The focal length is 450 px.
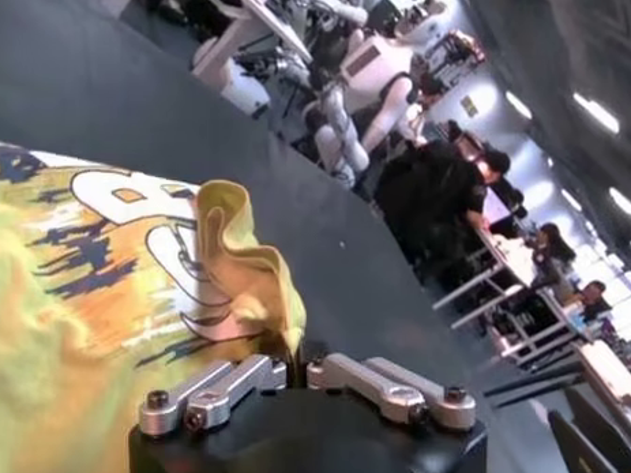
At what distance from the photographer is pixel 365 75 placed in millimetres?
1981

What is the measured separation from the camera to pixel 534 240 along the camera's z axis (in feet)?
11.895

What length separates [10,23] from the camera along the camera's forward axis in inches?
12.15

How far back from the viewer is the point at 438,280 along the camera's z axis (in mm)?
3744

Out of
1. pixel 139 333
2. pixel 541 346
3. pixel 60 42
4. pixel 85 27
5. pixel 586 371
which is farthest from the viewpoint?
pixel 541 346

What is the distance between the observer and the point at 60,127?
28.7 centimetres

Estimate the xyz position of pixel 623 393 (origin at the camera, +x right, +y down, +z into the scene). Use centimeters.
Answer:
(156.0, 79.9, 240.6)

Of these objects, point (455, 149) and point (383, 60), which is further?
point (455, 149)

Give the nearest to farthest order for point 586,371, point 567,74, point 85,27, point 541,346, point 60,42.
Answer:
point 60,42, point 85,27, point 586,371, point 541,346, point 567,74

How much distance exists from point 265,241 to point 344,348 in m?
0.124

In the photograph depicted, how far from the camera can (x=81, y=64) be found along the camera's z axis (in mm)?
351

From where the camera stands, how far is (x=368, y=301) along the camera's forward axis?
54.1cm

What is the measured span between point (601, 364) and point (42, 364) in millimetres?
2892

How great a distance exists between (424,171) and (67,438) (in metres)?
3.227

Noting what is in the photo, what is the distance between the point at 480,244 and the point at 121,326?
136.05 inches

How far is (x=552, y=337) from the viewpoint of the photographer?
3.814 metres

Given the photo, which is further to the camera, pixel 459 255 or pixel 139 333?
pixel 459 255

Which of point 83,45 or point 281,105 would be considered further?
point 281,105

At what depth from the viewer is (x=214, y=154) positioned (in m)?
0.453

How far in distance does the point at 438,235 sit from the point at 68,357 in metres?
3.239

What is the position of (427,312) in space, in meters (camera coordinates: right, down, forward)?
(0.170, 0.118, 0.707)

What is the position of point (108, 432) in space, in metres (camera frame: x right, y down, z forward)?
(-0.090, 0.086, 0.186)

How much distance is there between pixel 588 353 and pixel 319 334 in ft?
8.538
